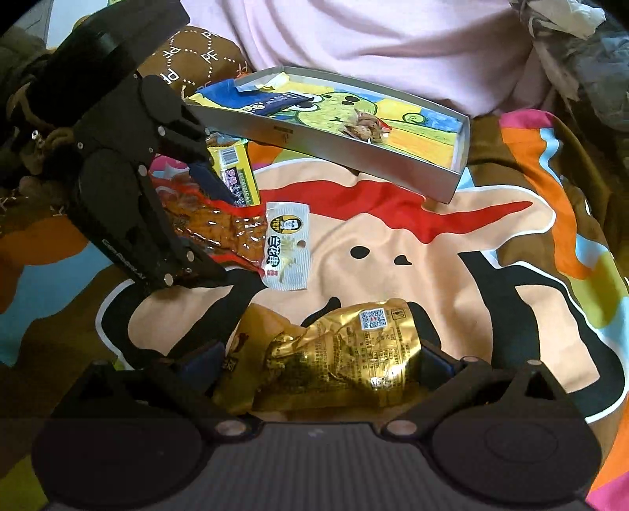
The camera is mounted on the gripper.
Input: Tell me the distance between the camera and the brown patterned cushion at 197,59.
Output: 0.347 metres
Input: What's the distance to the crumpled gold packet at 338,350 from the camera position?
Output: 0.126 metres
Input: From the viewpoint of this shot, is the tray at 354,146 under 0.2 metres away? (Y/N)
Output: N
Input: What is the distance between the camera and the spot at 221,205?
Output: 0.228 metres
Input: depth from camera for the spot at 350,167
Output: 0.274 metres
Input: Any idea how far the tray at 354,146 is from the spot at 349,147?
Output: 0.006 metres
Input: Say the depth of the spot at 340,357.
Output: 0.124 metres
